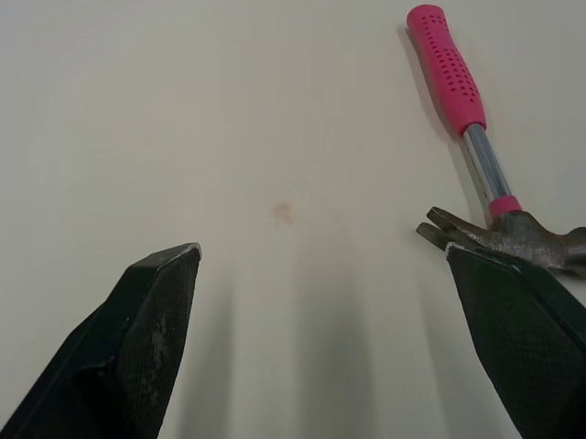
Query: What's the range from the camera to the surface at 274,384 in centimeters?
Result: 12.0
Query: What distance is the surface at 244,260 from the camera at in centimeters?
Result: 14.2
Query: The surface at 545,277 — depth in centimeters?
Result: 7.0
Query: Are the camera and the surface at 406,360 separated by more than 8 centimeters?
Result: yes
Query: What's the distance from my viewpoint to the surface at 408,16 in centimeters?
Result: 22.6
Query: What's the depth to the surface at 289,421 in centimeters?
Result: 11.4
